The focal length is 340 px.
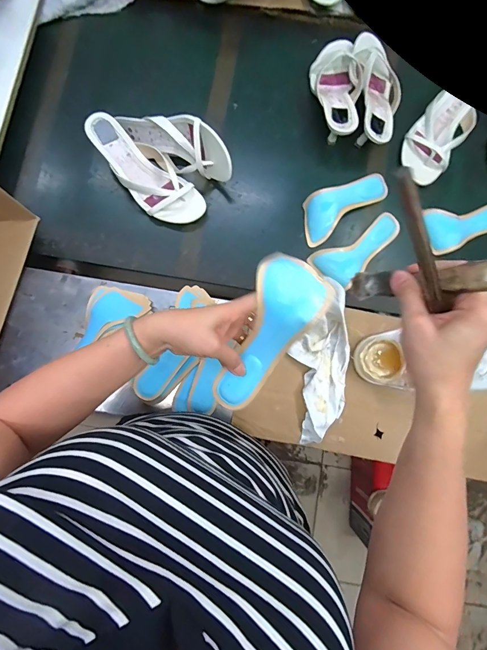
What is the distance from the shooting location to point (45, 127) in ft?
2.28

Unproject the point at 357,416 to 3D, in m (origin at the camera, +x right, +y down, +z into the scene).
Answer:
(0.195, 0.157, 0.573)

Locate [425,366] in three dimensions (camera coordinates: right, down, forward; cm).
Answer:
(14.6, 3.3, 26.9)

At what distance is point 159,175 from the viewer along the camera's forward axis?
648 millimetres

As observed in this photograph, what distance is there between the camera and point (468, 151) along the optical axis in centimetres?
69.0

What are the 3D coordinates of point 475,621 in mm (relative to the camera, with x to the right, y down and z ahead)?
(870, 1109, 1254)

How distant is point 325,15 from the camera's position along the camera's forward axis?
0.73 m

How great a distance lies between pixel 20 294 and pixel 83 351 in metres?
0.34

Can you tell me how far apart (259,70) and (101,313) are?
617 mm

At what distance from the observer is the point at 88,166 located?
2.207 feet

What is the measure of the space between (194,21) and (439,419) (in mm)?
916

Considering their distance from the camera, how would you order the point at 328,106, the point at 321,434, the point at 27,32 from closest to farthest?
1. the point at 321,434
2. the point at 328,106
3. the point at 27,32

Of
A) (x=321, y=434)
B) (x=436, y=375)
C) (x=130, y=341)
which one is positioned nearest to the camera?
(x=436, y=375)

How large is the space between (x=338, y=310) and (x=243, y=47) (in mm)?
626

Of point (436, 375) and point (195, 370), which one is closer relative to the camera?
point (436, 375)

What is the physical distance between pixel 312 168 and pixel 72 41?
608 millimetres

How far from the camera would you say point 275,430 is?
57.3 centimetres

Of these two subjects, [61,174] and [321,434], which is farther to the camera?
[61,174]

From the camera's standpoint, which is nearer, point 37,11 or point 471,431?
point 471,431

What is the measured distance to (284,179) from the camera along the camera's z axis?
0.68m

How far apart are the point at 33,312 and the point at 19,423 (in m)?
0.32

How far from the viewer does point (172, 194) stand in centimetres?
61.7

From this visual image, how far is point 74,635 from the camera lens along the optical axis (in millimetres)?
154
